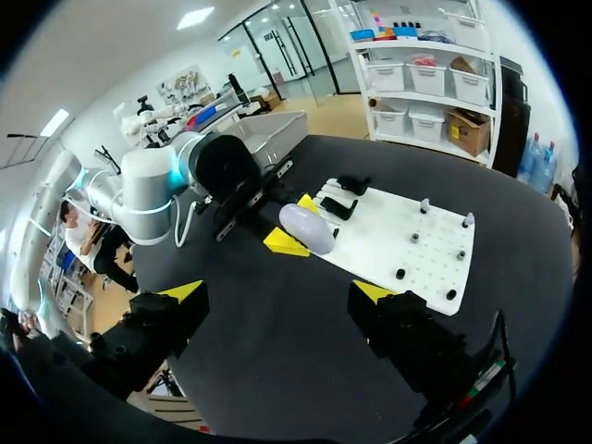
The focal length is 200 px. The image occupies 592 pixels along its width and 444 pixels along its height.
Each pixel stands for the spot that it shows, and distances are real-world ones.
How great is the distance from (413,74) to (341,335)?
1.530 m

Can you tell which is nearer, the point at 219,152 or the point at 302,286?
the point at 219,152

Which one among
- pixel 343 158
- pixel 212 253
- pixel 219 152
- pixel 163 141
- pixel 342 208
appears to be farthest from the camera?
pixel 163 141

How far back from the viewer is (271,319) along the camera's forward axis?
0.247m

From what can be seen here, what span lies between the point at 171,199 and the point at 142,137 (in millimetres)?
1718

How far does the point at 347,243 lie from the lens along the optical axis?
0.279 meters

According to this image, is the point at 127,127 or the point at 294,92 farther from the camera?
the point at 294,92

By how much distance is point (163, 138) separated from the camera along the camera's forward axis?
263.2 cm

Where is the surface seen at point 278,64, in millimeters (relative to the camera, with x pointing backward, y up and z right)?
(-3332, 3298, -117)

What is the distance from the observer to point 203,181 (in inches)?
7.74

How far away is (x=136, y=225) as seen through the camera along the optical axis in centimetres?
27.5

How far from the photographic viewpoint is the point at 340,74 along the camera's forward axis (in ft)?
9.213

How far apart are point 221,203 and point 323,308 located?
185mm

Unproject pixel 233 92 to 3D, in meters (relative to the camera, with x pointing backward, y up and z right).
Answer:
(-3.737, 2.803, -1.158)

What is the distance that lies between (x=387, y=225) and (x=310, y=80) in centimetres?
382.6

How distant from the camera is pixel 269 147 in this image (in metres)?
0.485

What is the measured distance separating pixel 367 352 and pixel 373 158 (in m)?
0.380

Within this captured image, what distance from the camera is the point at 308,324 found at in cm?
22.5

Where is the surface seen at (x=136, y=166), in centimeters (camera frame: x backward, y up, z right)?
(-24.3, 8.0, -23.9)

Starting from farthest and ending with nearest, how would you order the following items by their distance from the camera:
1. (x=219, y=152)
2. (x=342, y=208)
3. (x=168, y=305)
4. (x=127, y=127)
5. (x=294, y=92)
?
1. (x=294, y=92)
2. (x=127, y=127)
3. (x=342, y=208)
4. (x=219, y=152)
5. (x=168, y=305)

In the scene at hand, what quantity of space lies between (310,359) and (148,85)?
5.004 meters

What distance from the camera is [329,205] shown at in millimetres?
312

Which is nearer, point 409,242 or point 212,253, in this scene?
point 409,242
